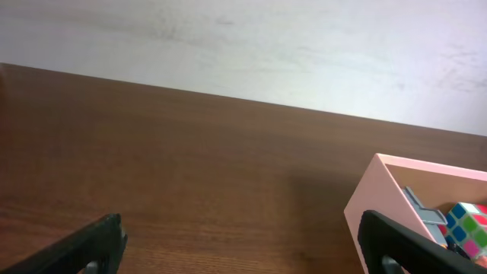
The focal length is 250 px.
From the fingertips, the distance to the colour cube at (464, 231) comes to 34 centimetres.
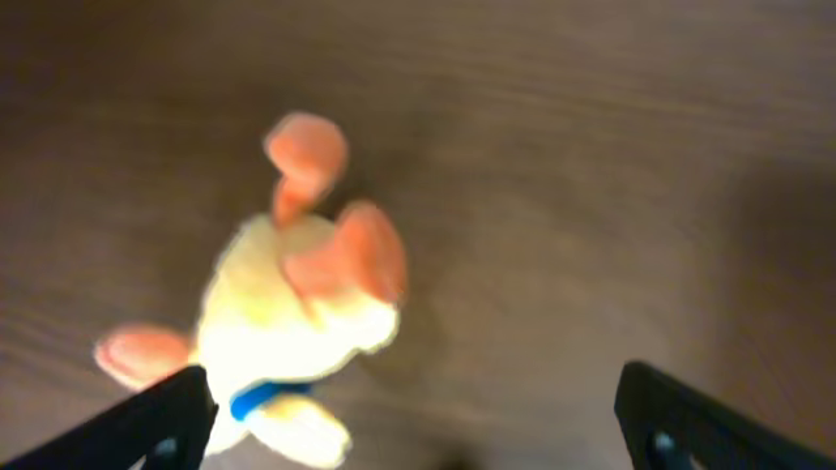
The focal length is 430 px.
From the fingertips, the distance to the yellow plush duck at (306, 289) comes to 7 centimetres.
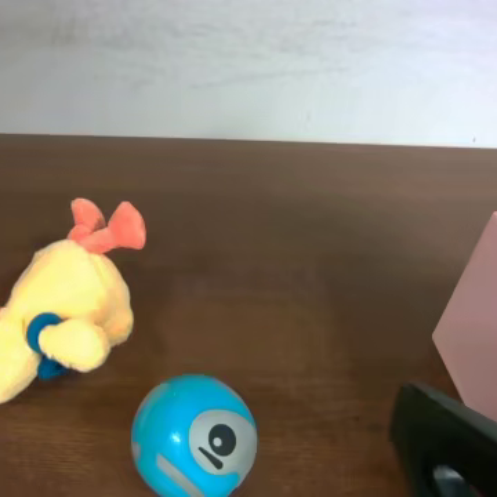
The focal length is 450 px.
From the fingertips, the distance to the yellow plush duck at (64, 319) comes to 18 centimetres.
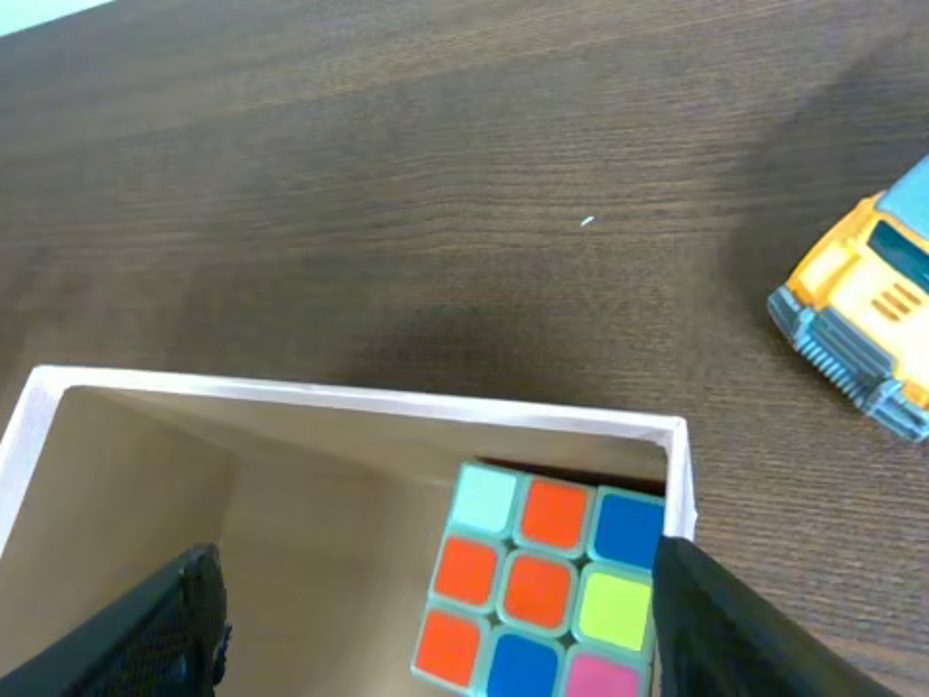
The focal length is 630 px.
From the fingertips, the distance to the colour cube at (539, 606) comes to 7 centimetres.
